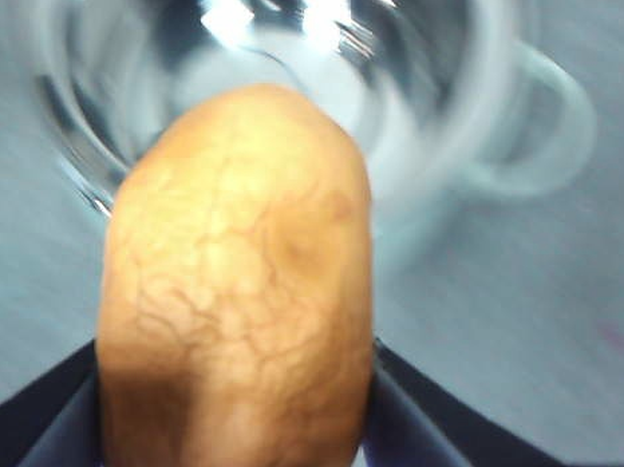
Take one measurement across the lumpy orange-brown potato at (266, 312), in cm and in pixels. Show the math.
True size ≈ 4.6 cm
Endpoints: (99, 314), (369, 312)
Size in the image = √((369 − 99)² + (314 − 312)²) = 270 px
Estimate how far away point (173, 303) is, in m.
0.091
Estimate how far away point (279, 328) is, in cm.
9.0
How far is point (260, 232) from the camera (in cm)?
9.3
